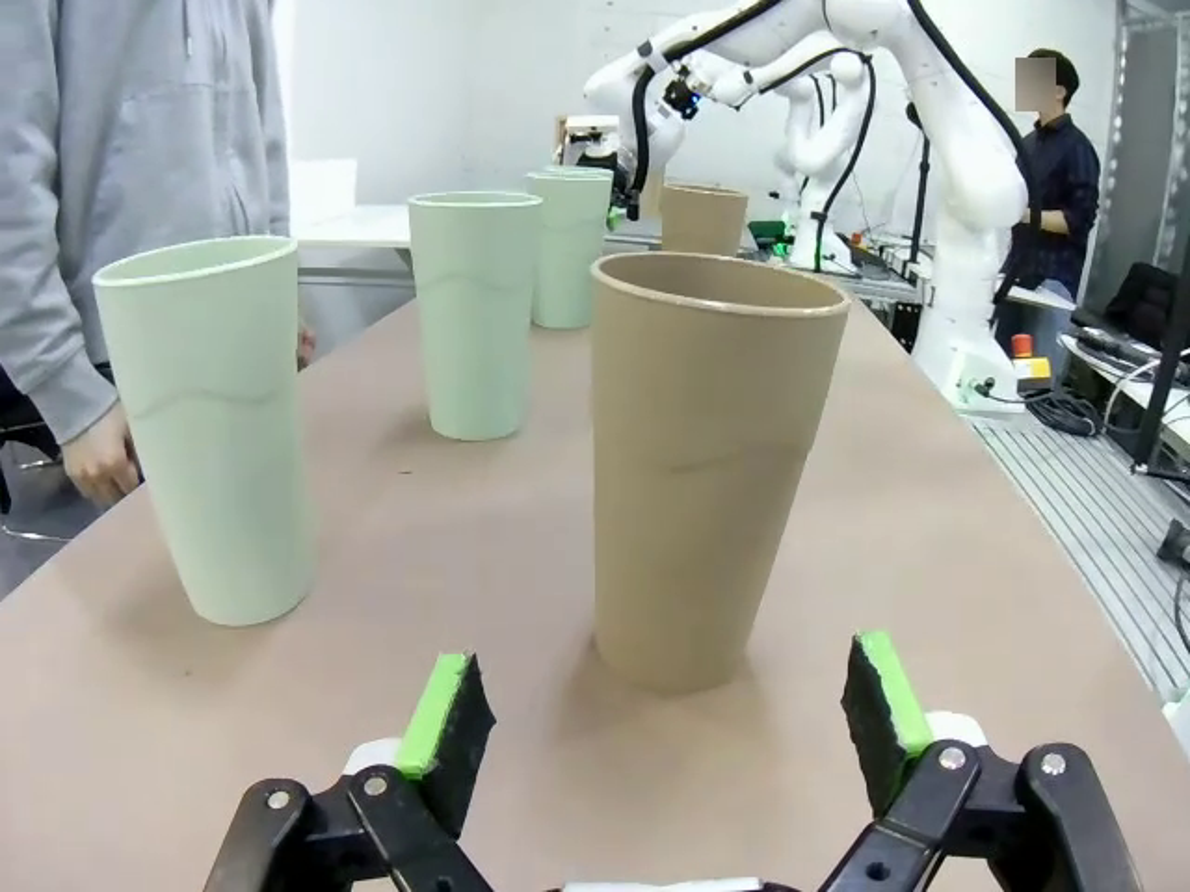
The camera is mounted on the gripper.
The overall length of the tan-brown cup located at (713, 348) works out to 6.7 in.
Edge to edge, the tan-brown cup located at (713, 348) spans 2.8 in.
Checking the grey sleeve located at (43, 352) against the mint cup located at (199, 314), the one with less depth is the mint cup.
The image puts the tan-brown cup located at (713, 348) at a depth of 7.3 in.
